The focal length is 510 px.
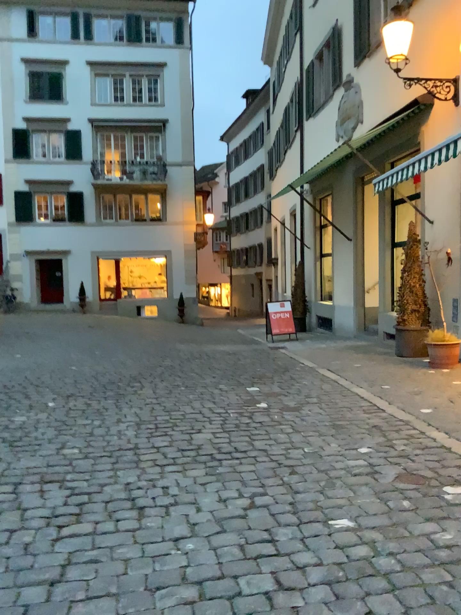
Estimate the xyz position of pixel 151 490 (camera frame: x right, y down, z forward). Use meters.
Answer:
(-0.48, 1.16, 3.11)

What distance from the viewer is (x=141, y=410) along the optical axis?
16.0ft

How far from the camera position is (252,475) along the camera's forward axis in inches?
132

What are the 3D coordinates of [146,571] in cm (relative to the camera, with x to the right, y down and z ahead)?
(-37, 119, 224)

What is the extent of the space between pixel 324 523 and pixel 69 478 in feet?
5.43

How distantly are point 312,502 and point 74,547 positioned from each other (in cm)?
131

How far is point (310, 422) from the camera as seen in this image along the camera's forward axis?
178 inches

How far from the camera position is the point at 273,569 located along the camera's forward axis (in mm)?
2264

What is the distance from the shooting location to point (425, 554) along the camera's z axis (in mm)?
2355

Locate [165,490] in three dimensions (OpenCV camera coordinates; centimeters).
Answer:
(-39, 116, 312)

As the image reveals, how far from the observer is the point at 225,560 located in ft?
7.67

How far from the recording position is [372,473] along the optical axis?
11.0 ft

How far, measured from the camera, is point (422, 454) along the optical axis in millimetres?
3697

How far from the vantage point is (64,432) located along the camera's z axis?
421cm
